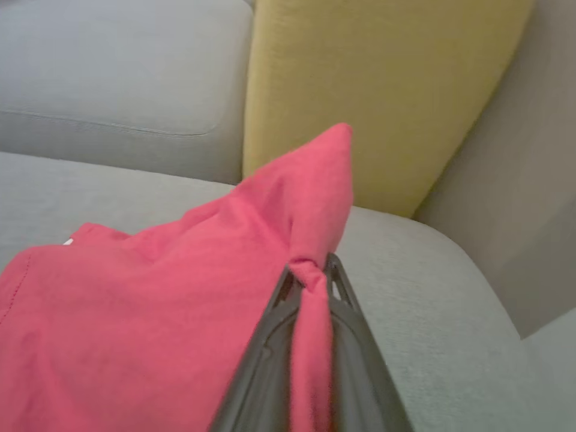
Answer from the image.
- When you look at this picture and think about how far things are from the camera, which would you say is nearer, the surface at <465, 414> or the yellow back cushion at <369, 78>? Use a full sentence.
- Out of the surface at <465, 414> and the yellow back cushion at <369, 78>, closest to the camera is the surface at <465, 414>.
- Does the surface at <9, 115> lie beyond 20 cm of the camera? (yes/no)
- yes
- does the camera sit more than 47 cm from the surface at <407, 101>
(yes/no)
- no
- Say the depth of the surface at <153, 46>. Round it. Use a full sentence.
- The z-distance from the camera to the surface at <153, 46> is 60 cm.
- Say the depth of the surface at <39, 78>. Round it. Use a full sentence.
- Seen from the camera, the surface at <39, 78> lies at a depth of 46 cm.
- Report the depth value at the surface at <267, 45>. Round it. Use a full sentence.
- The camera is separated from the surface at <267, 45> by 36 cm.
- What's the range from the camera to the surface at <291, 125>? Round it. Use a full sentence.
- The surface at <291, 125> has a depth from the camera of 39 cm.
